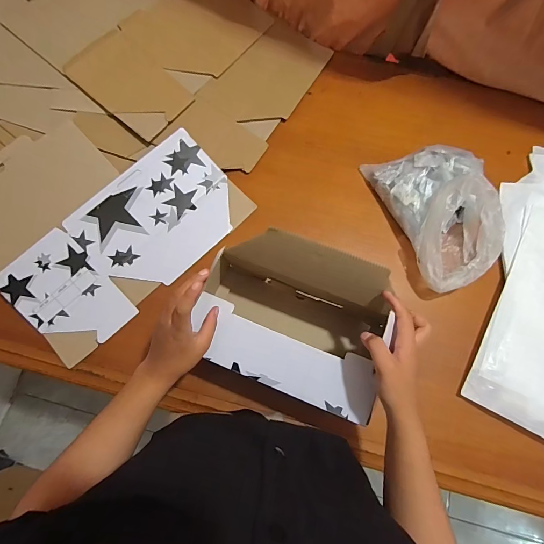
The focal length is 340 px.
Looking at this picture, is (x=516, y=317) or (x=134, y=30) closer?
(x=516, y=317)

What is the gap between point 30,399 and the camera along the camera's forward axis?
48.79 inches

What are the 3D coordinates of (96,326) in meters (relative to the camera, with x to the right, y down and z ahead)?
(-0.299, 0.092, 0.570)

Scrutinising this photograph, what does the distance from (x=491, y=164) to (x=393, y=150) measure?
0.190m

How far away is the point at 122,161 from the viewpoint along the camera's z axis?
0.609 metres

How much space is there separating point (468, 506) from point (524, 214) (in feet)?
3.616

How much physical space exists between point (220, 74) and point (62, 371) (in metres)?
0.620

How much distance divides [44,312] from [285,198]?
46.9cm

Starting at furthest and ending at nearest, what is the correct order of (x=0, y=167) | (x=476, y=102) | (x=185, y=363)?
(x=476, y=102) → (x=0, y=167) → (x=185, y=363)

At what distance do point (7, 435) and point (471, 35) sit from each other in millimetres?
1797

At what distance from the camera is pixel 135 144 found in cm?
61.2

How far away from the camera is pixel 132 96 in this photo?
62.3 cm

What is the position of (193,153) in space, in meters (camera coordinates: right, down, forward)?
(-0.145, -0.219, 0.630)

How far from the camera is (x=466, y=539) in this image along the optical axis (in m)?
1.188

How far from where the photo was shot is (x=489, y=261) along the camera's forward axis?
1.852 ft

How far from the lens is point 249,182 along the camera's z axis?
0.651 meters

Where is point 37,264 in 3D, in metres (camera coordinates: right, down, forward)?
(-0.398, -0.012, 0.569)

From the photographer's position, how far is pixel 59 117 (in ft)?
1.920

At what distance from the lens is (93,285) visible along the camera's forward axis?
584mm

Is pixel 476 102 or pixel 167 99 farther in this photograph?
pixel 476 102

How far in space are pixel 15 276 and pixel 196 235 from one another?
1.012ft

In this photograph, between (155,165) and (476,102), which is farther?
(476,102)

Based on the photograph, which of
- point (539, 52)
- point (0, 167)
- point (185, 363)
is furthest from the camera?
point (539, 52)
